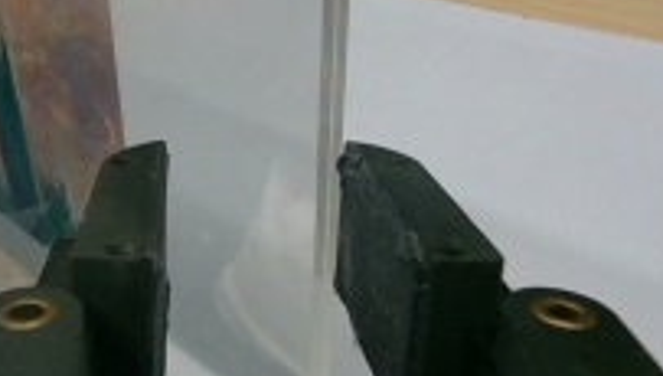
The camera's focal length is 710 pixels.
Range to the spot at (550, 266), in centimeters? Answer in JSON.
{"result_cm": 33.3}

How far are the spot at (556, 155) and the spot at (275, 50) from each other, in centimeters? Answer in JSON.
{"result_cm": 31.8}

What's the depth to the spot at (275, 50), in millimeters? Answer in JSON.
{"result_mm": 88}

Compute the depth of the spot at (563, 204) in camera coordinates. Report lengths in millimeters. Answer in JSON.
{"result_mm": 359}

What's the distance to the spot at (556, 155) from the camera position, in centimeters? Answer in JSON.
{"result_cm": 38.4}

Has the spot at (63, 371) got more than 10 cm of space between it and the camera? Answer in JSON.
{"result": false}

